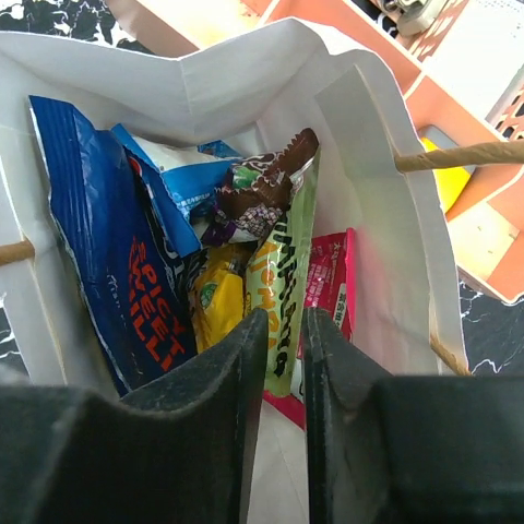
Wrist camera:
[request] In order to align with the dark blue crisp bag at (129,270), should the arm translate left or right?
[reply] left
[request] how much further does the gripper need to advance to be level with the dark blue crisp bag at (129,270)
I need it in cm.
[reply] around 2.0 centimeters
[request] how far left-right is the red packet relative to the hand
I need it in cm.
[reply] right: 1.8 centimeters
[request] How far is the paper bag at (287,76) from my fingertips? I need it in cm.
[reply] around 7.8 centimeters
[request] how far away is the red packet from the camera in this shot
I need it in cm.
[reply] around 18.6 centimeters
